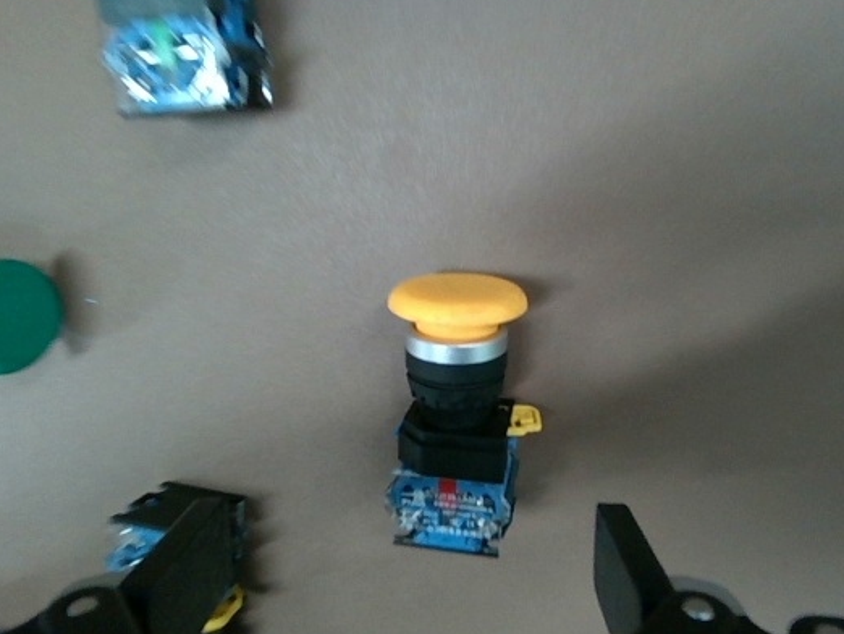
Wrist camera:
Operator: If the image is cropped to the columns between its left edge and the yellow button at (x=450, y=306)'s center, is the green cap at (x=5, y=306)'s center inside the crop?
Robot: yes
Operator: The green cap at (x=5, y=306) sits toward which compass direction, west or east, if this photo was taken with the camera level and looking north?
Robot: west
